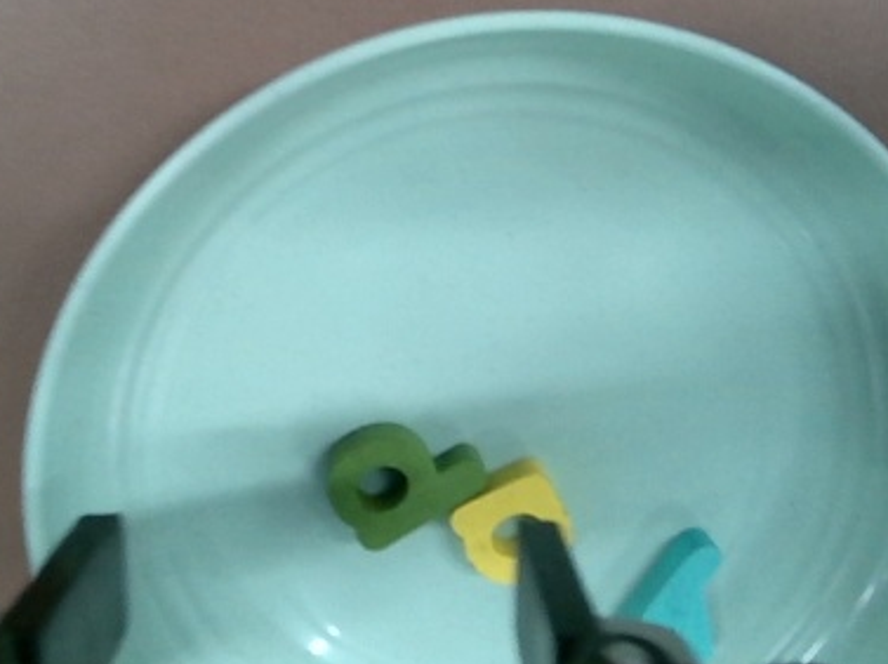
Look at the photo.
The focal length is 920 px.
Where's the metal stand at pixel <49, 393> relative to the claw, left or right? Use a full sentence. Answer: This photo doesn't show any metal stand.
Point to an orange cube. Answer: No orange cube in view, so I can't say.
